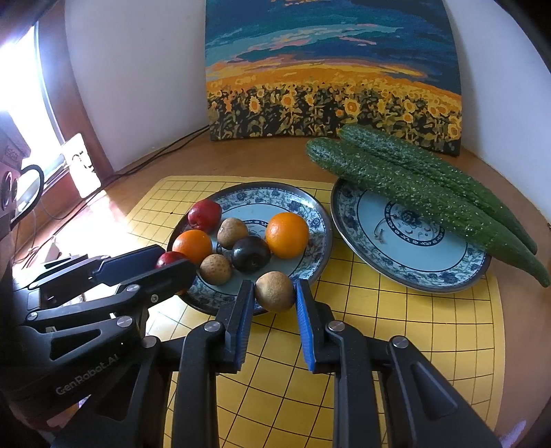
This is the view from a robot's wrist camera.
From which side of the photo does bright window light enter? From the left side
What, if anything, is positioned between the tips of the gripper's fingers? A brown, rounded object resembling a kiwi is between the tips of the gripper's fingers.
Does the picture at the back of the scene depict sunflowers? Yes, the picture depicts a field of sunflowers.
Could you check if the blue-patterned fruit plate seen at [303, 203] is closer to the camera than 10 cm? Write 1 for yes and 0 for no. 0
